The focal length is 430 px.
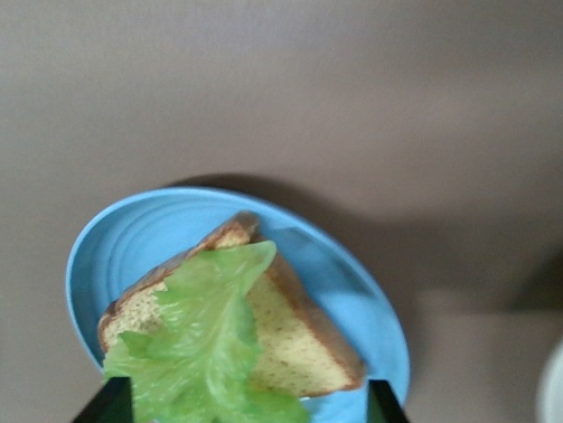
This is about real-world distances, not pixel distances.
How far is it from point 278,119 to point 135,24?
7.3cm

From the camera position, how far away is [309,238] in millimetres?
205

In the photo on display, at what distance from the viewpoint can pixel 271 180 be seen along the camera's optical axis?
20.6 centimetres

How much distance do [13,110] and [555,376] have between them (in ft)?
0.96

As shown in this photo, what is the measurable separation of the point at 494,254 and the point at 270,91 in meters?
0.12

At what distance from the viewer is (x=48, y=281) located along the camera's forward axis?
11.53 inches

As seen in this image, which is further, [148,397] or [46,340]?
[46,340]

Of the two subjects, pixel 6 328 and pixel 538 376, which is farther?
pixel 6 328

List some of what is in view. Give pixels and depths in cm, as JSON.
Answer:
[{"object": "blue plate", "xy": [162, 232], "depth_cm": 22.2}]

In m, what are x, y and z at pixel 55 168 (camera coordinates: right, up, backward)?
(-0.126, 0.024, -0.242)

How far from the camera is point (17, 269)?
0.973ft

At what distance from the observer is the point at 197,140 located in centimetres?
20.7

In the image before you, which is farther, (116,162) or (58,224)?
(58,224)

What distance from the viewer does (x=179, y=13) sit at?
0.598ft

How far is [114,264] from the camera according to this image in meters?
0.24

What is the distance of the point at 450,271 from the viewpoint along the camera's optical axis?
0.20m

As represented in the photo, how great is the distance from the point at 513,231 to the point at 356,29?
10.6 centimetres

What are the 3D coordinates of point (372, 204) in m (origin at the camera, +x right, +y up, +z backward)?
(0.041, 0.003, -0.197)
